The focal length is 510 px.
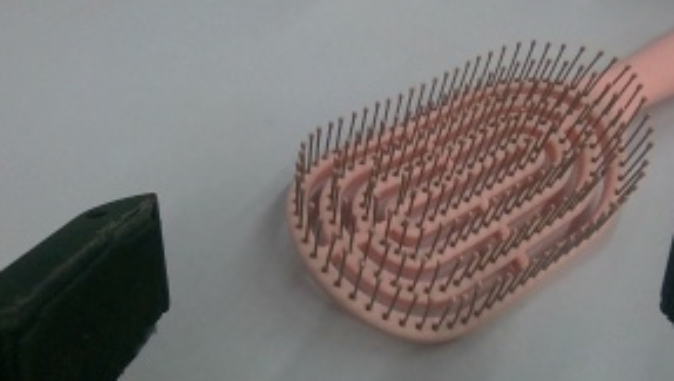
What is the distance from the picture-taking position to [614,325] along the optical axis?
5.99 inches

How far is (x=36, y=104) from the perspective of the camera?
18.6cm

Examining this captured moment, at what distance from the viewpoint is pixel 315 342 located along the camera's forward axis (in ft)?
0.476

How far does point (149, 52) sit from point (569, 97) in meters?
0.160

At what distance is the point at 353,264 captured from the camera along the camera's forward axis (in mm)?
144

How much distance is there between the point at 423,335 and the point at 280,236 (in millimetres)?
53

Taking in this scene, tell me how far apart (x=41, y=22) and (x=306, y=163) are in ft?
0.412

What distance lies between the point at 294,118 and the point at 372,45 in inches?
2.05

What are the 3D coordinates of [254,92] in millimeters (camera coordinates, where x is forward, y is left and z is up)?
(195, 31, 37)

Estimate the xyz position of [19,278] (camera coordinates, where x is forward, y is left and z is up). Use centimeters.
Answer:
(6.5, 3.9, -1.1)

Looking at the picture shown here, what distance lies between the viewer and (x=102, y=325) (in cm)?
7.3

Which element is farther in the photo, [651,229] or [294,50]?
[294,50]

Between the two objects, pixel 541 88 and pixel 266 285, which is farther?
pixel 541 88

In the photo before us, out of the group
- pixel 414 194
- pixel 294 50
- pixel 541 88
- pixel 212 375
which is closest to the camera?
pixel 212 375

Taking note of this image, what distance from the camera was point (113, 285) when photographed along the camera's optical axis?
2.94 inches

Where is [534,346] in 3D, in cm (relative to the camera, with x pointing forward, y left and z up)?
(14.7, -5.8, -4.6)

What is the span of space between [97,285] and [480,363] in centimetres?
10.9

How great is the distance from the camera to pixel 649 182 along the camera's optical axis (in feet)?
0.603

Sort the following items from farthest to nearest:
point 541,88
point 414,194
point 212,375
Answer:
point 541,88, point 414,194, point 212,375

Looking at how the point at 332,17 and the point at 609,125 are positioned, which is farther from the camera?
the point at 332,17

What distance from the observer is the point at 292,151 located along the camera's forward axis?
18.1 cm

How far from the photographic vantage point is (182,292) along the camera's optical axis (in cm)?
15.1

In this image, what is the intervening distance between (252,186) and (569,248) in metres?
0.106
